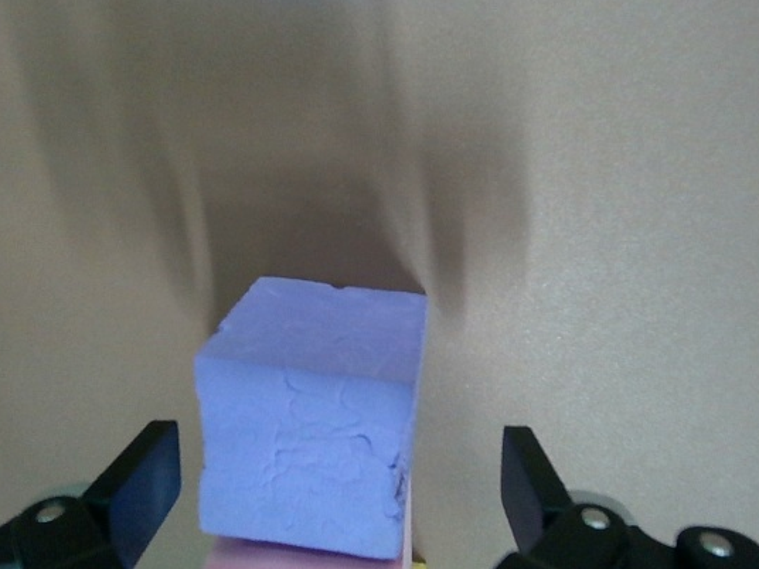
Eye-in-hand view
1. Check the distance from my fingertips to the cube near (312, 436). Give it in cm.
2.6 cm
